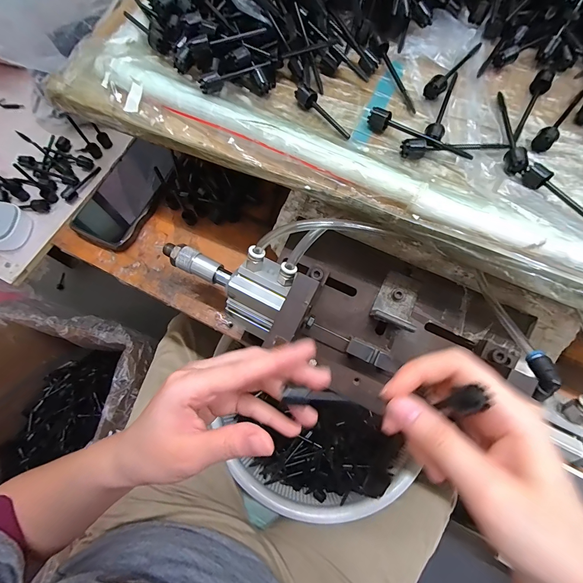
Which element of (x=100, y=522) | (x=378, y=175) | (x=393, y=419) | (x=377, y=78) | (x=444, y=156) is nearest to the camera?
(x=393, y=419)

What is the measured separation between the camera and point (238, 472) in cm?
46.7

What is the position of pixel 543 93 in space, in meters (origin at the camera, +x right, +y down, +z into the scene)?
(0.219, -0.172, 0.277)

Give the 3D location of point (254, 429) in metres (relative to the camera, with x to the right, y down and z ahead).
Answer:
(-0.020, 0.075, 0.173)

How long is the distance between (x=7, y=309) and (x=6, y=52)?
0.519 meters

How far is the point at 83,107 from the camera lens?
287 millimetres

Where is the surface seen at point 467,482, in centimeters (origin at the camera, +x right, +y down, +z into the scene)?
(8.4, 9.2, 15.3)

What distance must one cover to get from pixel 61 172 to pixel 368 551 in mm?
644

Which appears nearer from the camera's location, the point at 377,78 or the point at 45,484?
the point at 45,484

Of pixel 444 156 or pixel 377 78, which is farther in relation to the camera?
pixel 377 78

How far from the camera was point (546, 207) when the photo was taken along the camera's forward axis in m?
0.225

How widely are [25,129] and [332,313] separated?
51.3 cm

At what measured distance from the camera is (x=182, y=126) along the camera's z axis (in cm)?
27.3

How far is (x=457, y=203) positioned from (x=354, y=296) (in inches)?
5.05

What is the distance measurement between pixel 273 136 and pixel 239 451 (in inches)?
8.80

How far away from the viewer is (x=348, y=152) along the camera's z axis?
0.789 feet

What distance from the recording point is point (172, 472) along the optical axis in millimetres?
185

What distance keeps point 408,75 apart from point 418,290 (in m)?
0.198

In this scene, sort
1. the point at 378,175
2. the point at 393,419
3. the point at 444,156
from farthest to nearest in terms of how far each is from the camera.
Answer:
1. the point at 444,156
2. the point at 378,175
3. the point at 393,419

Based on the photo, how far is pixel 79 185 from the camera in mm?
419

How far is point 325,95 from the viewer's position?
284 millimetres

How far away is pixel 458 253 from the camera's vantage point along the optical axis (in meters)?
0.245

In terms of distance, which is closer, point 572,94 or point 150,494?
point 572,94
